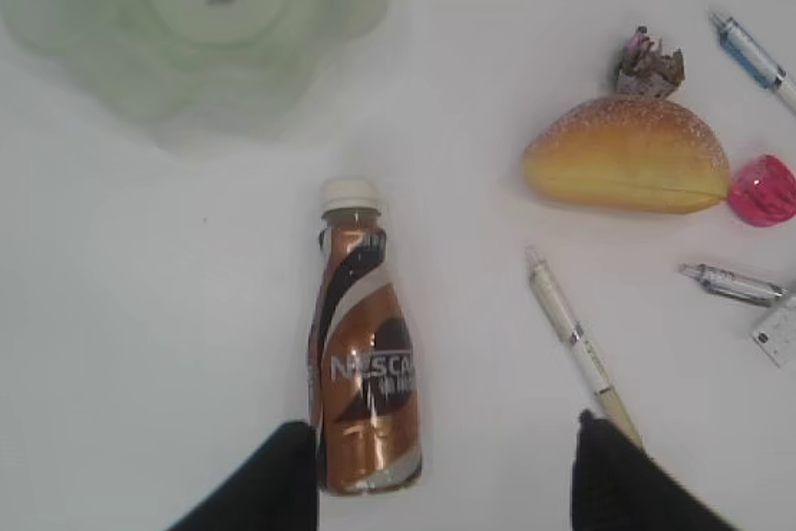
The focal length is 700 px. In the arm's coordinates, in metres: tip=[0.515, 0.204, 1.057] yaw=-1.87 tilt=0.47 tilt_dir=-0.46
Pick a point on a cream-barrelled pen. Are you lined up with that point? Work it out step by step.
Cream-barrelled pen: pixel (542, 283)
Going straight down, the gripper lands at: (401, 393)
Offset right in the picture ≈ 0.085 m
Offset up in the picture ≈ 0.062 m
Picture right, in the arm's axes = (cos(yaw), sin(yaw)) = (cos(-1.87), sin(-1.87)) = (-0.295, -0.956)
Picture up, in the arm's axes = (-sin(yaw), cos(yaw)) = (0.956, -0.295)
Move = offset right × picture right + offset up × picture up = 0.085 × (-0.295, -0.956) + 0.062 × (0.956, -0.295) = (0.034, -0.100) m
Goal = tip + move = (0.515, 0.204) + (0.034, -0.100) = (0.549, 0.104) m
Length of the move = √(0.034² + (-0.100)²) = 0.106 m
Lined up (within 0.02 m)? 0.106 ≥ 0.02, so no
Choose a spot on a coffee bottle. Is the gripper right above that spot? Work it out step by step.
Coffee bottle: pixel (362, 355)
Going straight down, the gripper lands at: (401, 393)
Offset right in the picture ≈ -0.020 m
Offset up in the picture ≈ 0.019 m
Picture right, in the arm's axes = (cos(yaw), sin(yaw)) = (cos(-1.87), sin(-1.87)) = (-0.295, -0.956)
Picture up, in the arm's axes = (-sin(yaw), cos(yaw)) = (0.956, -0.295)
Move = offset right × picture right + offset up × picture up = -0.020 × (-0.295, -0.956) + 0.019 × (0.956, -0.295) = (0.024, 0.014) m
Goal = tip + move = (0.515, 0.204) + (0.024, 0.014) = (0.539, 0.218) m
Length of the move = √(0.024² + 0.014²) = 0.028 m
Lined up (within 0.02 m)? 0.028 ≥ 0.02, so no
